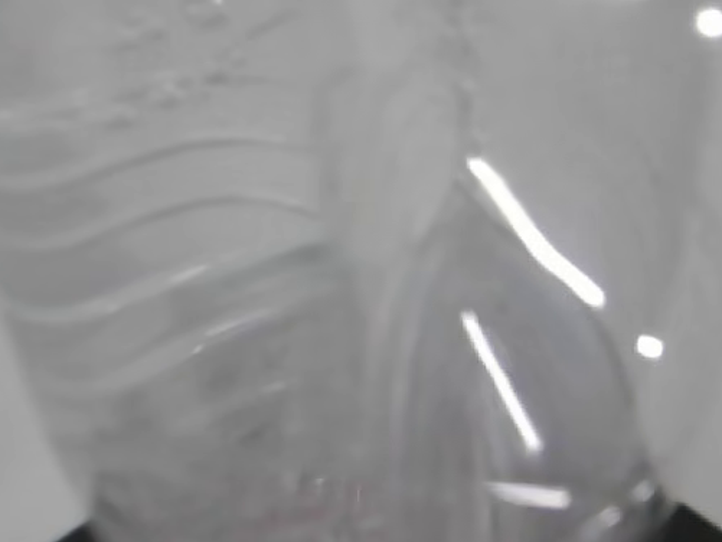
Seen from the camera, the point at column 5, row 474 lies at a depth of 32.9 centimeters.
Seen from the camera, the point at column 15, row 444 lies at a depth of 33.6 centimeters.
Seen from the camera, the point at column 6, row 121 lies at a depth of 30.6 centimeters.
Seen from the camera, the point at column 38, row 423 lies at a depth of 35.0 centimeters.
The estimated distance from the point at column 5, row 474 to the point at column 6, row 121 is 15.7 centimeters.
